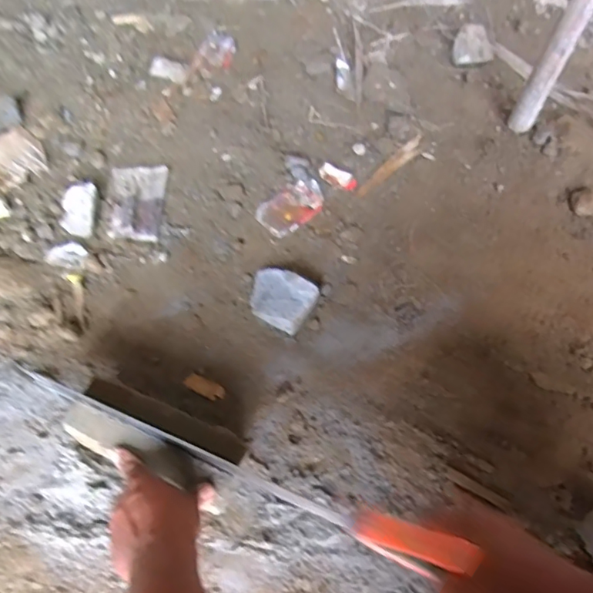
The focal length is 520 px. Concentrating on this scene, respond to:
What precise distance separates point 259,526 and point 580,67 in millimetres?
1063

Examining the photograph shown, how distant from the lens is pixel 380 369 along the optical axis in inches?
28.70

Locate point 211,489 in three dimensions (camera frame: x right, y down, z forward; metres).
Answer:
(-0.089, 0.203, 0.546)

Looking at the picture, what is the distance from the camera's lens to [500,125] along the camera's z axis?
3.168 ft

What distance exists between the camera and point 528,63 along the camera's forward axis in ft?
3.474

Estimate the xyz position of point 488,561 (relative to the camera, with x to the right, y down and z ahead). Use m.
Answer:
(0.143, 0.197, 0.387)

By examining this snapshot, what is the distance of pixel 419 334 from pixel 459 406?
115 millimetres

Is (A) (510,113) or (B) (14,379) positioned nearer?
(B) (14,379)

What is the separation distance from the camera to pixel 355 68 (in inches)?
40.01

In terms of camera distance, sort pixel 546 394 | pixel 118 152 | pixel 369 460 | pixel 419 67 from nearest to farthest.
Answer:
pixel 369 460
pixel 546 394
pixel 118 152
pixel 419 67

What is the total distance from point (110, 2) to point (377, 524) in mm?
1169

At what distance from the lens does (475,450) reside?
677mm

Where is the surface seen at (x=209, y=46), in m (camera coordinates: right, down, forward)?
(-0.175, -0.504, 1.049)

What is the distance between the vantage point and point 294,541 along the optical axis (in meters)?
0.592

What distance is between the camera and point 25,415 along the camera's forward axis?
0.645m

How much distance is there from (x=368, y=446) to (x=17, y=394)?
1.483ft

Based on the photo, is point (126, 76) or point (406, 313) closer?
point (406, 313)

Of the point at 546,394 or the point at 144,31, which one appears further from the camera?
the point at 144,31

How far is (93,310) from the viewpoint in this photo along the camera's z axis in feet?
2.443

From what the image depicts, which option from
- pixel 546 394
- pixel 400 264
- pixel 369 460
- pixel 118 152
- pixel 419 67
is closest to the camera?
pixel 369 460

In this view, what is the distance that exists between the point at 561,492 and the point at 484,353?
202 millimetres

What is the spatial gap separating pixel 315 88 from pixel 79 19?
1.753 feet

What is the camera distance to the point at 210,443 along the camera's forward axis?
1.829ft
